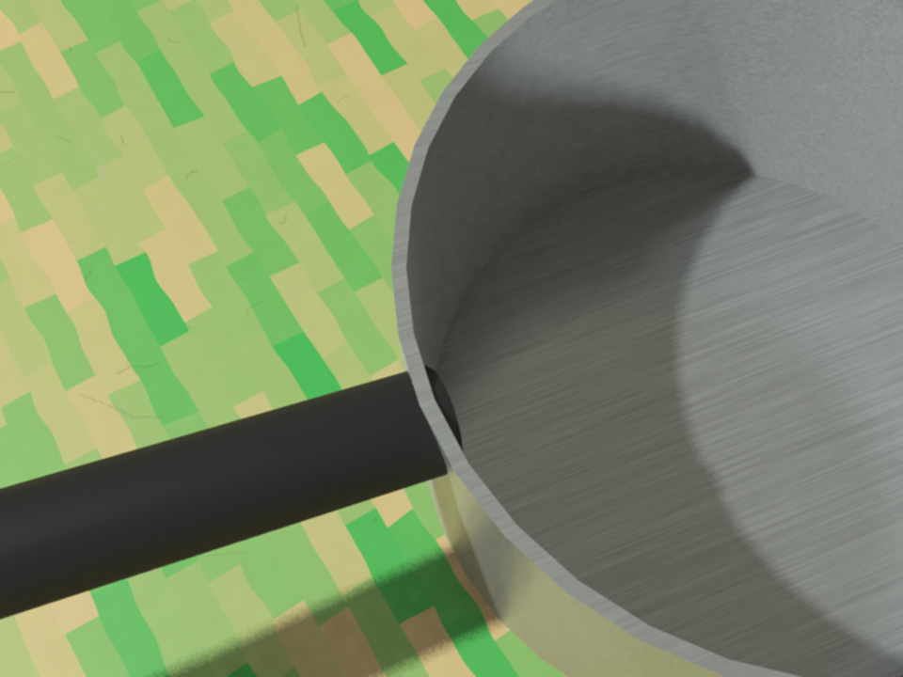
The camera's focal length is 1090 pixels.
Is distance camera to the spot at pixel x=471, y=185 smaller than 0.4 m? (yes/no)
Answer:
yes
How distant is the spot at pixel x=300, y=530 from the spot at pixel x=471, y=185 in metres?
Answer:
0.102 m
From the viewpoint of this shot, is the spot at pixel x=293, y=491 under 0.33 m away? (yes/no)
Answer:
yes
For this image, determine the depth of the spot at pixel x=157, y=595. (in metres)
Answer:
0.285 m
What's the z-distance of the spot at pixel x=139, y=123 from the camera in metres?
Answer:
0.346 m
